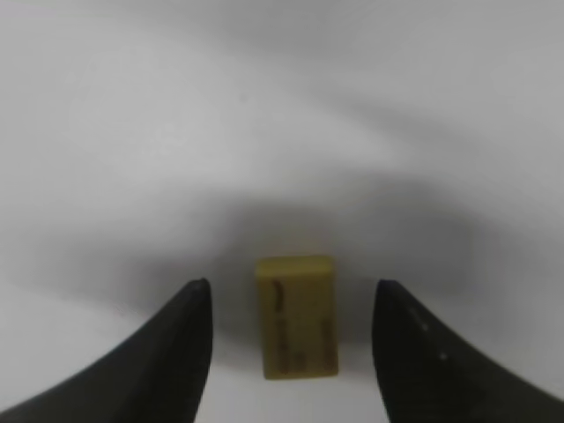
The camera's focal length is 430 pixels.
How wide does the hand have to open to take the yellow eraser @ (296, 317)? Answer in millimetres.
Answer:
About 20 millimeters
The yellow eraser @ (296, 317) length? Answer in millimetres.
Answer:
About 33 millimeters
